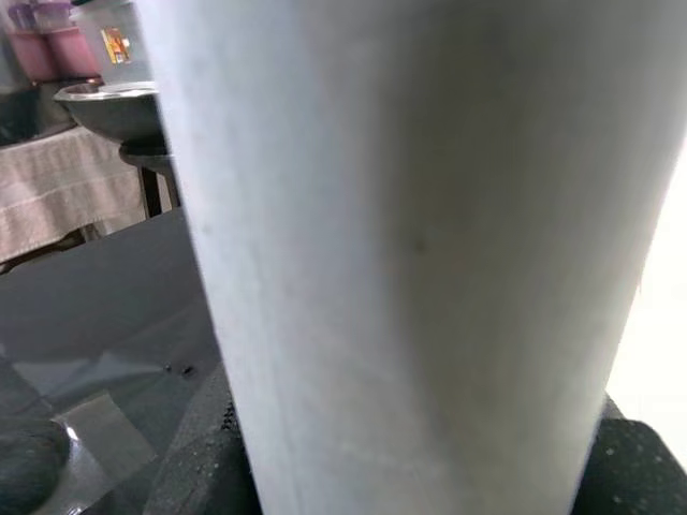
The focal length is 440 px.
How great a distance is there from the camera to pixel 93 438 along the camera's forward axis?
23.2cm

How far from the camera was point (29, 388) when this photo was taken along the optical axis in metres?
0.262

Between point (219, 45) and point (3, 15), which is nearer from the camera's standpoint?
point (219, 45)

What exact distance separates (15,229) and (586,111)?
0.848m

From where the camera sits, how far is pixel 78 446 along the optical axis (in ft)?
0.747

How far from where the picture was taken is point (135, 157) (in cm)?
62.1

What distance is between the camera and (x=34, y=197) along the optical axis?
2.282 ft

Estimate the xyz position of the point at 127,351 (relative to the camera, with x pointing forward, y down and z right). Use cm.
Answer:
(28.7, 6.5, -14.5)

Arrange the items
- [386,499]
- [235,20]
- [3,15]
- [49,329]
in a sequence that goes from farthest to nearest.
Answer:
[3,15] > [49,329] > [386,499] > [235,20]

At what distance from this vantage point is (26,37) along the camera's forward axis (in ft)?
2.299

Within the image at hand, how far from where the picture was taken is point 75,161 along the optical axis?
729 mm

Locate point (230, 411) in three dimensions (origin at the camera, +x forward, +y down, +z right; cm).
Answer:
(6.8, 2.5, -1.8)

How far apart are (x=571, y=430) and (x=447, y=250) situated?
0.038 metres

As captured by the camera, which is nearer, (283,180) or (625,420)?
(283,180)

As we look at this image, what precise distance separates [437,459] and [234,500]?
3.0 cm

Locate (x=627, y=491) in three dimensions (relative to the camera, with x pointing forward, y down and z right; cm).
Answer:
(6.2, 3.4, 4.1)

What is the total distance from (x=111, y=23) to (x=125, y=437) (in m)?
0.546

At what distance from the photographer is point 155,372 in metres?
0.269

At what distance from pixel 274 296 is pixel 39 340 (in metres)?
0.329

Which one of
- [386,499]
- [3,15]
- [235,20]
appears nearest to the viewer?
[235,20]

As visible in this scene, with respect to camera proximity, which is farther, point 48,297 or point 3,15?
point 3,15

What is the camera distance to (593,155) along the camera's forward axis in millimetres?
42
